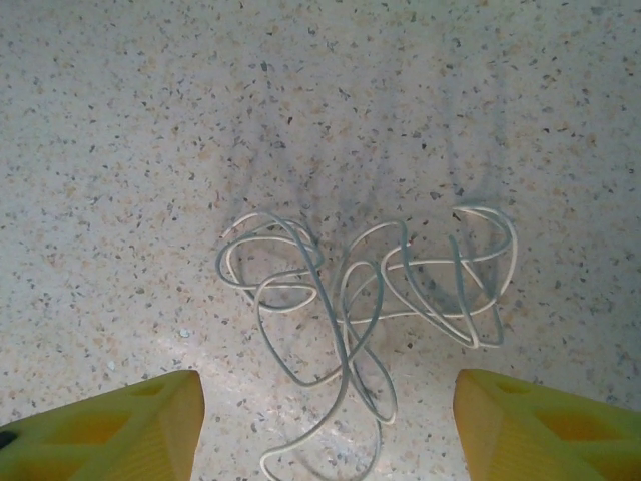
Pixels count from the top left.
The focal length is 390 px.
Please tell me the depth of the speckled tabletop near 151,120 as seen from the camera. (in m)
0.189
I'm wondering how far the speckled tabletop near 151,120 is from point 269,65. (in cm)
6.4
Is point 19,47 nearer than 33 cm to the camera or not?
yes
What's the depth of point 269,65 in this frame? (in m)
0.179
